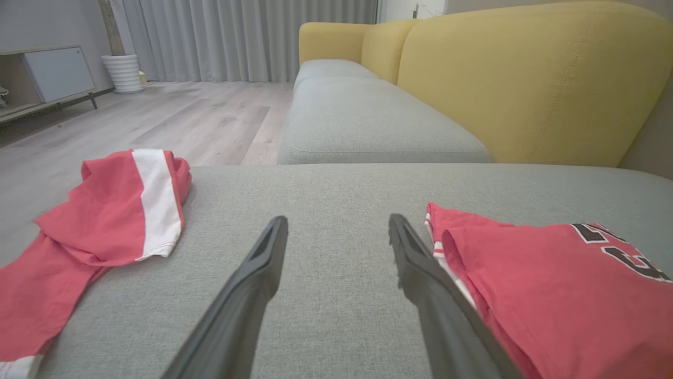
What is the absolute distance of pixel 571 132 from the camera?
57.4 centimetres

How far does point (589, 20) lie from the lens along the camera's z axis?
48.9 cm

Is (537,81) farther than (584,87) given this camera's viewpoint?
Yes

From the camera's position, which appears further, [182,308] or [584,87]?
[584,87]

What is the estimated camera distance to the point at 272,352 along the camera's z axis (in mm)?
183

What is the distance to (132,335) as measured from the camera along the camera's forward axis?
0.189 meters

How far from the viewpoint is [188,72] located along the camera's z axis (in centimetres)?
332.5

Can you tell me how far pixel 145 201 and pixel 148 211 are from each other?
0.043ft

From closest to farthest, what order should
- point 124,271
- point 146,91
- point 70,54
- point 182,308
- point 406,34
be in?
point 182,308
point 124,271
point 406,34
point 70,54
point 146,91

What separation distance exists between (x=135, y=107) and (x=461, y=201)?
9.209 ft

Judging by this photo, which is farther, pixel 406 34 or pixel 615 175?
pixel 406 34

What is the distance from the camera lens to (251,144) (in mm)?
1525

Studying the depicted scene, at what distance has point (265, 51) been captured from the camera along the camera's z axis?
3.305 meters

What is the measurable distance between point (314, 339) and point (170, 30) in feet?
13.600

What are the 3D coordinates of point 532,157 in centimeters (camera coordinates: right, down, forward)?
(48.6, -10.8, 62.5)

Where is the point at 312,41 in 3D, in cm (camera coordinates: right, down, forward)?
(-24.7, -156.9, 250.7)

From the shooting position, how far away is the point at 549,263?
196 mm

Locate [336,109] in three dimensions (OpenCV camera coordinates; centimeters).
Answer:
(-0.1, -28.4, 80.1)

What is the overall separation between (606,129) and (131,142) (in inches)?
81.83

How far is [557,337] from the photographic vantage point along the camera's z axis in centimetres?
15.5

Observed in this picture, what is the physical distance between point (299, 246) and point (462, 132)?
0.647 meters

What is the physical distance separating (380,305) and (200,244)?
0.194 metres

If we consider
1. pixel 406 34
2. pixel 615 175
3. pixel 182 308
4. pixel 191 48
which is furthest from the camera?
pixel 191 48
